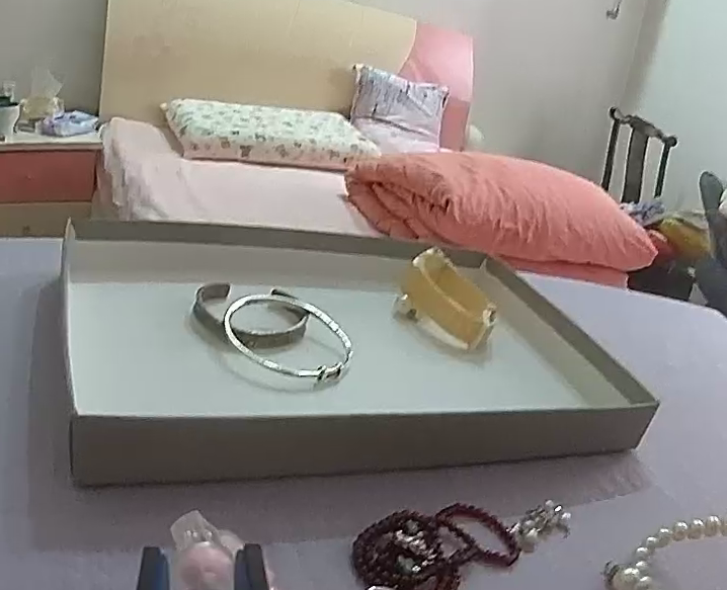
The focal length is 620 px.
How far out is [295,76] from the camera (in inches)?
89.03

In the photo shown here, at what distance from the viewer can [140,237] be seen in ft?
1.276

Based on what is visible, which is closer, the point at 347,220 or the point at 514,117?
the point at 347,220

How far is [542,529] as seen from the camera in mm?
272

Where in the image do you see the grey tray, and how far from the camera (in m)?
(347,443), 0.255 m

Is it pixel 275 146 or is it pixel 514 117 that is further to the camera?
pixel 514 117

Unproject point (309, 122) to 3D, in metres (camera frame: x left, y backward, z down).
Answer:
(0.165, -2.125, -0.604)

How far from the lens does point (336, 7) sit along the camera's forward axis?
2232 mm

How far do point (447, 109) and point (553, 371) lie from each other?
7.559 feet

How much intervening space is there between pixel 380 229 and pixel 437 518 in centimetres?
139.0

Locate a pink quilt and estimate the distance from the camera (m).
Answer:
(499,211), 1.388 m

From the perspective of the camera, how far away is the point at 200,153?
1.795m

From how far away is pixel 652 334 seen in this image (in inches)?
23.04

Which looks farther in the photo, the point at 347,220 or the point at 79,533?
the point at 347,220

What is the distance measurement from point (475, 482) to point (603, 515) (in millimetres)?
78

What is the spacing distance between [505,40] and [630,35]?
915mm

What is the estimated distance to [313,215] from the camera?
157.2 centimetres

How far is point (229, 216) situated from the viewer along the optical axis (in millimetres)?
1427

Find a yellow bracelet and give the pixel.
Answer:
(449,297)

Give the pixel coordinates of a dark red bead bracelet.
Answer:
(418, 550)

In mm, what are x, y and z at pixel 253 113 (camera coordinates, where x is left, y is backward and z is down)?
(346, -2056, -628)
